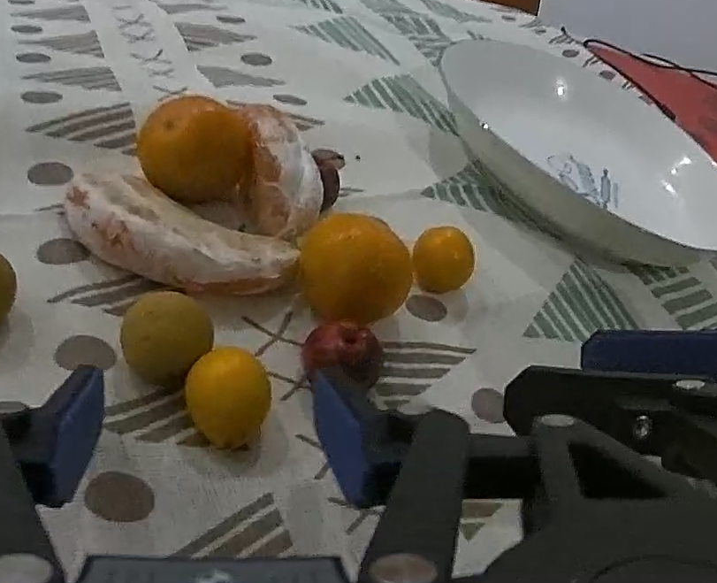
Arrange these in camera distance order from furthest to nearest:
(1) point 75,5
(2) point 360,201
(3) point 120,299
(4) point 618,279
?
(1) point 75,5 → (4) point 618,279 → (2) point 360,201 → (3) point 120,299

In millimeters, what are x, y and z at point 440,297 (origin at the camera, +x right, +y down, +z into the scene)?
(32, 3, 251)

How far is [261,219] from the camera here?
23.4 cm

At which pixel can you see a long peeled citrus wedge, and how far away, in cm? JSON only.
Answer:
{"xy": [176, 240], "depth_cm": 20.0}

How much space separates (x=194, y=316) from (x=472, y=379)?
0.098 metres

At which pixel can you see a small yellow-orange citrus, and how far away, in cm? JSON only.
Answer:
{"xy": [229, 395], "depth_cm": 16.7}

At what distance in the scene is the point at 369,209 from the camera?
0.912 feet

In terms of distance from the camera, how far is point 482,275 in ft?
0.878

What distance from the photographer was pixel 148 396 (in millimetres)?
174

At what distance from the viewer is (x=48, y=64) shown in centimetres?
27.9

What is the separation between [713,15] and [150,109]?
39.70 inches

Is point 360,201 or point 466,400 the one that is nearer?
point 466,400

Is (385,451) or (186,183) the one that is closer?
(385,451)

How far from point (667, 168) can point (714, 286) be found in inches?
3.53

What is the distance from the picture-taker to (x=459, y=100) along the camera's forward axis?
0.988ft

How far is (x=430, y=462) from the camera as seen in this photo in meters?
0.091

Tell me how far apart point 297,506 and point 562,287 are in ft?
0.536

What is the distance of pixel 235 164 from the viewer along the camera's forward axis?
9.21 inches

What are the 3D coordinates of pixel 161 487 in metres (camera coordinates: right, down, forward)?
(-0.048, 0.050, 0.156)
